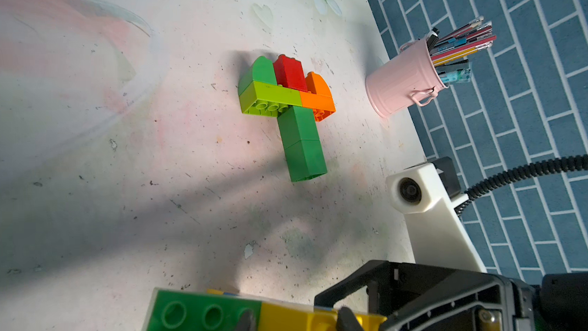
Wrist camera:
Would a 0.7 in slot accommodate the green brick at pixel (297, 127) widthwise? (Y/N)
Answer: N
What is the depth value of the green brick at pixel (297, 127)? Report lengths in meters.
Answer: 0.268 m
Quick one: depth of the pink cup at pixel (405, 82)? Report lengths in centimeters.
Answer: 41.8 cm
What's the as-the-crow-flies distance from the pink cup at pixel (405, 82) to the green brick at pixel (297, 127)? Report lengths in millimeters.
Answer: 267 mm
